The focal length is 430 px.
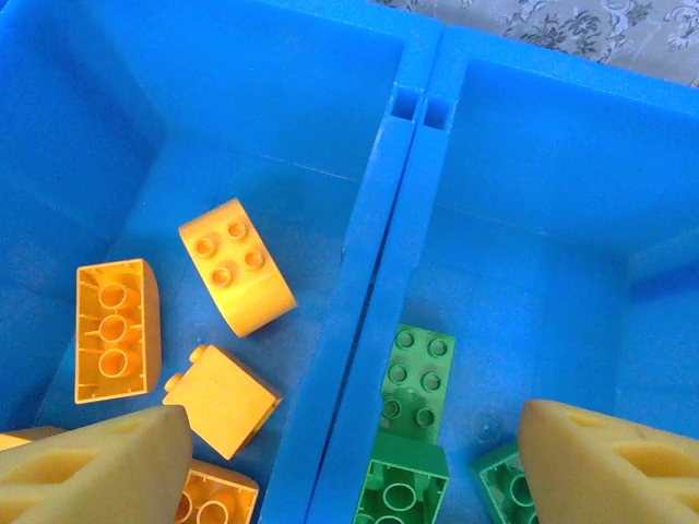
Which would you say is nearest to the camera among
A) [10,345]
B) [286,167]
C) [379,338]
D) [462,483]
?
[379,338]

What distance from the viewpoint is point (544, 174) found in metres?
0.196

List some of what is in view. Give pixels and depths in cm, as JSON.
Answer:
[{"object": "divider", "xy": [377, 284], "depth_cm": 12.0}]

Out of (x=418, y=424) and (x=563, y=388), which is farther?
(x=563, y=388)

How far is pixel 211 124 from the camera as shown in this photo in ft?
0.775

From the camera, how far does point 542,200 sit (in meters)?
0.216

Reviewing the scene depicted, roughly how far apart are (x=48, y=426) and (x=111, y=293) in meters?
0.069

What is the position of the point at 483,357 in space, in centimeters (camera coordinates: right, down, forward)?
(6.9, 5.0, 22.3)

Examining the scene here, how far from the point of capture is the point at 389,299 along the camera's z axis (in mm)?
119

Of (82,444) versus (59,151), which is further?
(59,151)

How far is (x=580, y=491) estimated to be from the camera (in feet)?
0.231

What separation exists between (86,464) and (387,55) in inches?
5.90

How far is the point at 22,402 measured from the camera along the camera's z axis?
0.633ft

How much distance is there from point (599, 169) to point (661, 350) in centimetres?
9.3

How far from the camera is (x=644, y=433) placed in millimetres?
73

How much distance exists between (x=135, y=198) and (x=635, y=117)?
23.8 cm

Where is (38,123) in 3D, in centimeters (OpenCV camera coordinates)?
(-12.3, -5.5, 16.7)

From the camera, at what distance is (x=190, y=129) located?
24.6 centimetres
